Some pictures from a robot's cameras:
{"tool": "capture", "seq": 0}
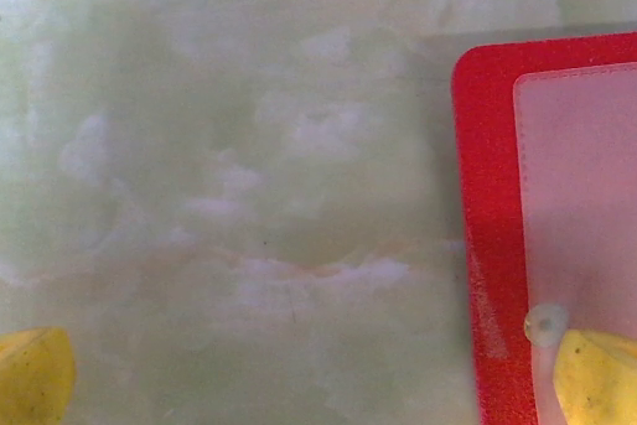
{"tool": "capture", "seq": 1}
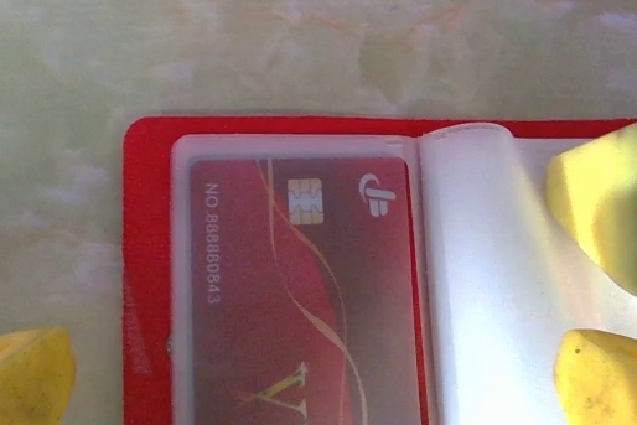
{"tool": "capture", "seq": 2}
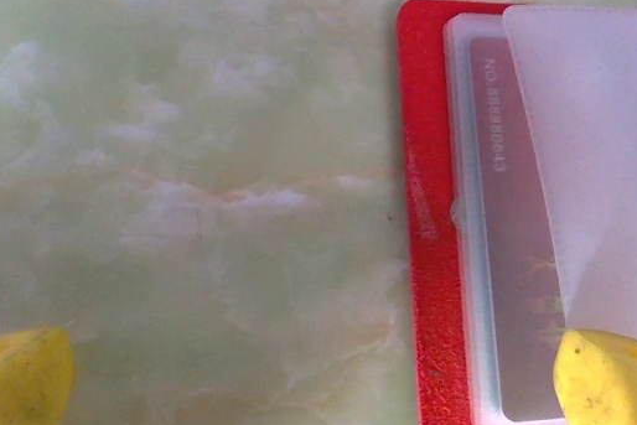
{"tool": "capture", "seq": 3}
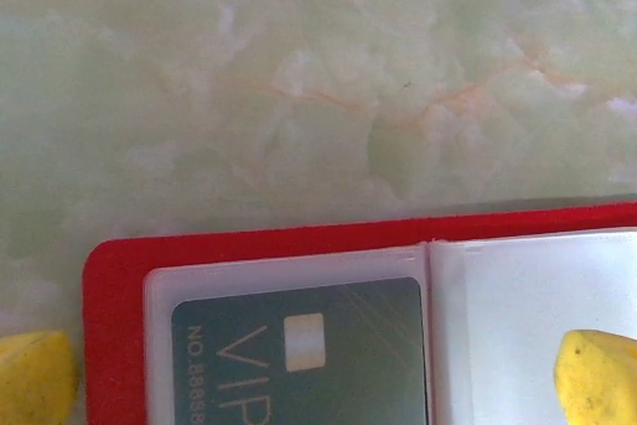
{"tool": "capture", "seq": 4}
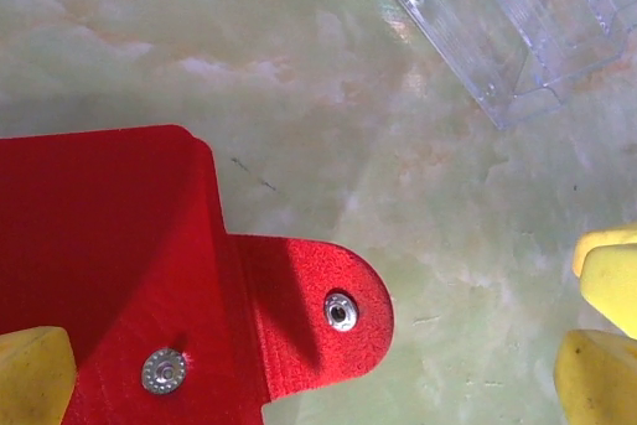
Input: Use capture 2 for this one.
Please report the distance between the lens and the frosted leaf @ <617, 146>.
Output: 0.106 m
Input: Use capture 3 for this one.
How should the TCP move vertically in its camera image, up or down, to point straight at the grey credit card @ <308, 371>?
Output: down
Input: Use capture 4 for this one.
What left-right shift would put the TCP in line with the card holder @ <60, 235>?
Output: left 0.052 m
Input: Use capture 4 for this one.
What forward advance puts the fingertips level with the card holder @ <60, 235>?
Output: 0.011 m
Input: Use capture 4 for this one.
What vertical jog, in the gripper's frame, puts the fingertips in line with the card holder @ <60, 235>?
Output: up 0.012 m
